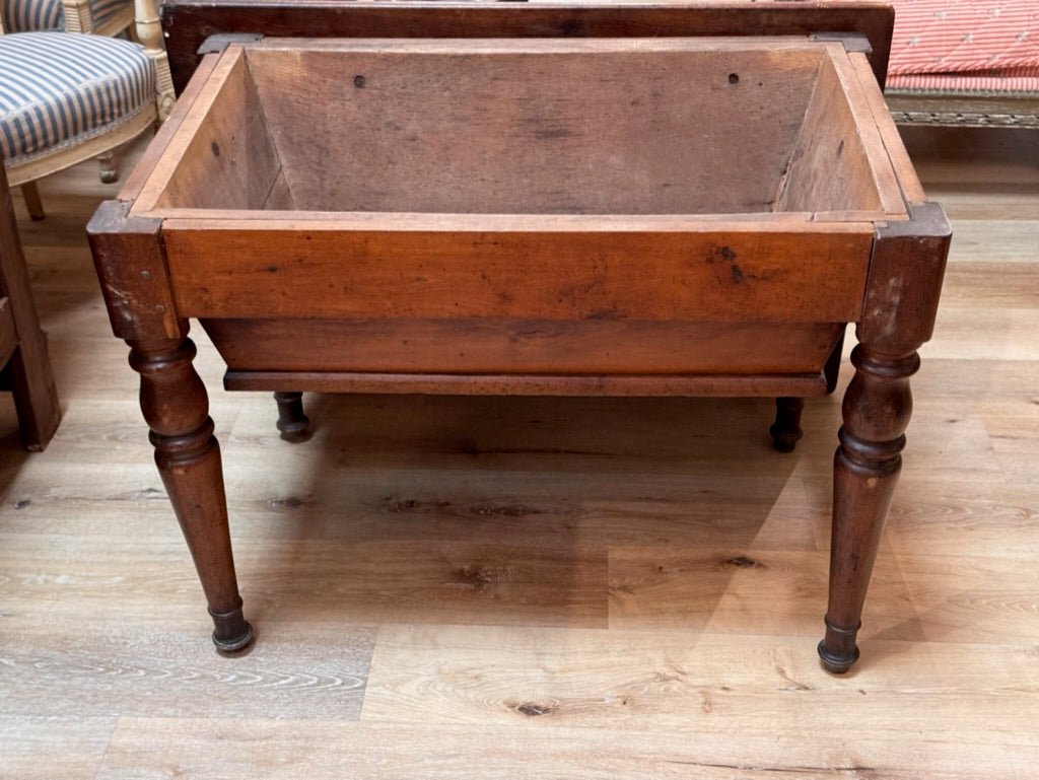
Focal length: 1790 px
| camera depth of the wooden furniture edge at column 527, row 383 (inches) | 87 |
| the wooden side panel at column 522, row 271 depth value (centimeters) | 207 |
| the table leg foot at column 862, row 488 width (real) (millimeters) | 73 |
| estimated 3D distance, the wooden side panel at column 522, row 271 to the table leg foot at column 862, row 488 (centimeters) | 51 |
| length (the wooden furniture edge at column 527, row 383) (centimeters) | 75 |
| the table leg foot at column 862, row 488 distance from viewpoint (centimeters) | 219 |
